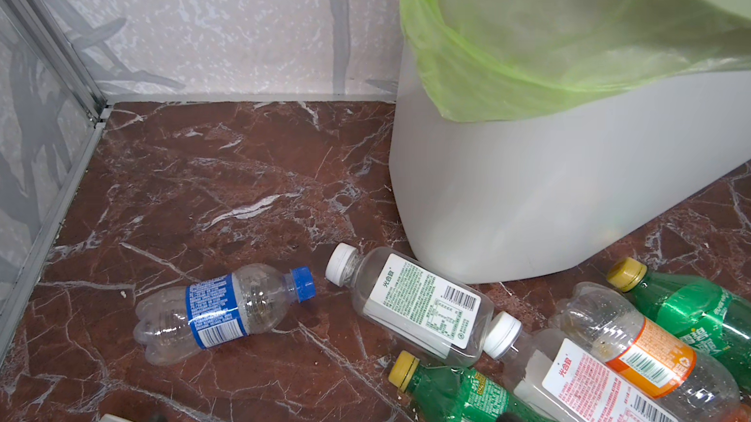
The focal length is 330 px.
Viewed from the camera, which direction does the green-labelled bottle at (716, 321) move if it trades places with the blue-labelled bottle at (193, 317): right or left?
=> left
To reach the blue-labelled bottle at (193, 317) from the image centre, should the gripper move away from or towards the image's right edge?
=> away from
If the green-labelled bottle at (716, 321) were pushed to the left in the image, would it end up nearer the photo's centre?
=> yes
